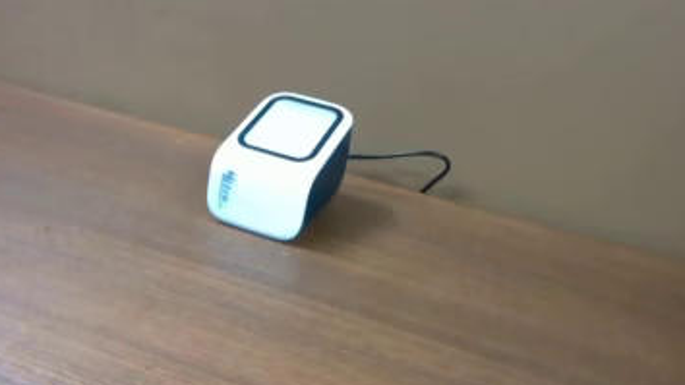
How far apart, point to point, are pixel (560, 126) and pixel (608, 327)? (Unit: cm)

20.5cm

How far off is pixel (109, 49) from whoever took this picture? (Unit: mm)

738mm

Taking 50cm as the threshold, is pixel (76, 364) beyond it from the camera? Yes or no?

no

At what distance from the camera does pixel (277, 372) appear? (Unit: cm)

38.1cm

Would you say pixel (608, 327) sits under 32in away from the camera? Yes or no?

yes

